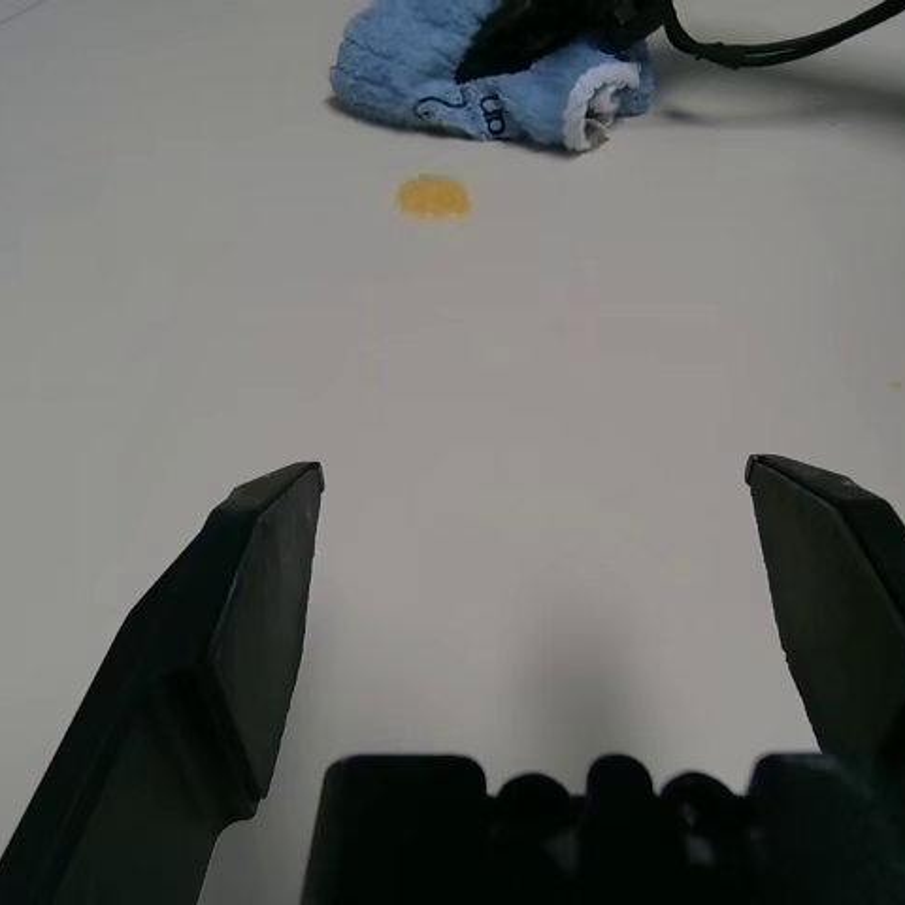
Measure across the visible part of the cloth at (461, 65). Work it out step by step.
Physical size ≈ 17.0 cm
Opposite edges: (340, 47), (649, 94)
Apparent size = √((649 - 340)² + (94 - 47)²) = 313 px
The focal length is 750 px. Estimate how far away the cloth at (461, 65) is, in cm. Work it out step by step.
Distance from the camera = focal length · physical size / apparent size = 750 · 17.0 / 313 = 40.7 cm
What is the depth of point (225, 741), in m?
0.084
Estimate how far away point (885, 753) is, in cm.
8.2
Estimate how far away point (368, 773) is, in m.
0.061
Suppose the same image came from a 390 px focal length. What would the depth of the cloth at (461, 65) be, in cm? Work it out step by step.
Distance from the camera = focal length · physical size / apparent size = 390 · 17.0 / 313 = 21.2 cm
